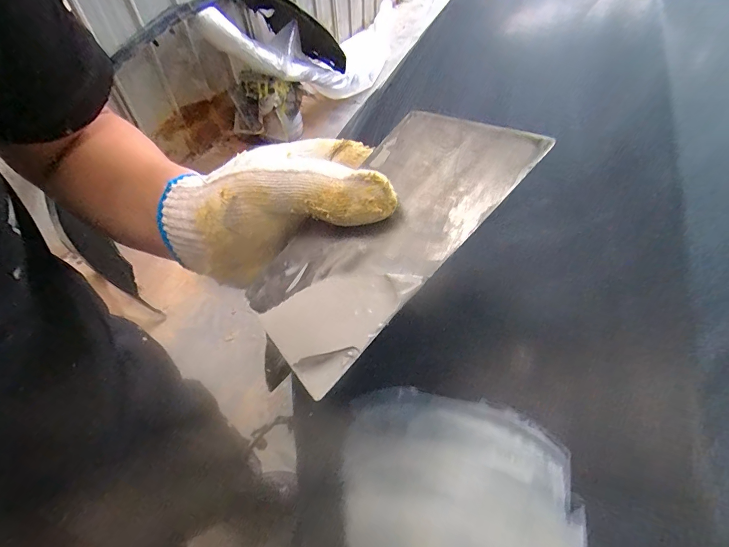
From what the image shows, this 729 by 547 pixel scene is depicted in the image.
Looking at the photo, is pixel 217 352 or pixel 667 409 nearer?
pixel 667 409

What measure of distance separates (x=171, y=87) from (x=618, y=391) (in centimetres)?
261.2

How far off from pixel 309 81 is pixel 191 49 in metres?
0.74

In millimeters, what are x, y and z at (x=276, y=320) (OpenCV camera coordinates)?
(-41, 22, 181)

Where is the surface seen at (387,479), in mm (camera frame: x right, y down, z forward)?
(13, 115, 214)

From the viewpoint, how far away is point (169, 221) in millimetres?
230

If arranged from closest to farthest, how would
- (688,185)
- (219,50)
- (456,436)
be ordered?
1. (456,436)
2. (688,185)
3. (219,50)

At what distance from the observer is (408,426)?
224 millimetres

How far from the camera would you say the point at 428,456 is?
0.699ft

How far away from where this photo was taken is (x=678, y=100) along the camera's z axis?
0.32 m

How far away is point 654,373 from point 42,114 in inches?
36.76

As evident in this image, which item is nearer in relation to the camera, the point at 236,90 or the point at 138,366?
the point at 138,366

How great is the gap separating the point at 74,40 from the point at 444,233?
30.6cm

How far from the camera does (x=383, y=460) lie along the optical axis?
0.721 ft

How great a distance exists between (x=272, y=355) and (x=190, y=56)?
8.248ft

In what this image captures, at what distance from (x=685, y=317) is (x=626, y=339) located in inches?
3.68

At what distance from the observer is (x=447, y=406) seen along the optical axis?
22.1 centimetres

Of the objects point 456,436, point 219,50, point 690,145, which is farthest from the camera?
point 219,50

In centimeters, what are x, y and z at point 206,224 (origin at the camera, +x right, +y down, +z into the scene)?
(-8.2, -2.6, 20.0)

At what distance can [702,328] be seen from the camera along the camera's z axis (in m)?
0.64

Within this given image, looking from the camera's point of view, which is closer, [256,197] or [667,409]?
[256,197]

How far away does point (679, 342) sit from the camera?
2.195 ft

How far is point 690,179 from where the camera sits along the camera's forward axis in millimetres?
439
